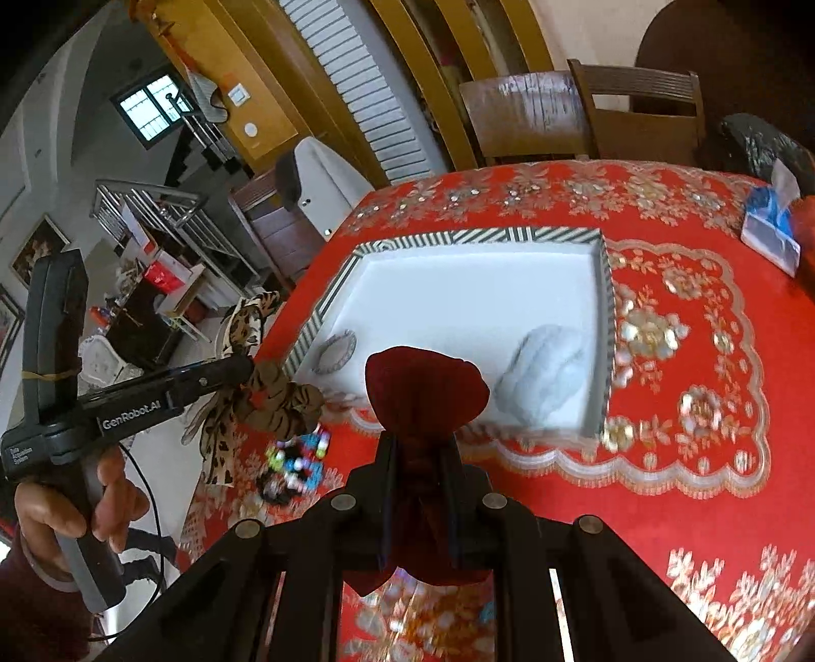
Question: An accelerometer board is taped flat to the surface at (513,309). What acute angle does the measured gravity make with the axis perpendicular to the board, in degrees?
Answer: 1 deg.

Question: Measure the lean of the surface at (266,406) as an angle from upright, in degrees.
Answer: 54 deg.

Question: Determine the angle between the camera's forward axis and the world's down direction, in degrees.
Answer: 46 deg.

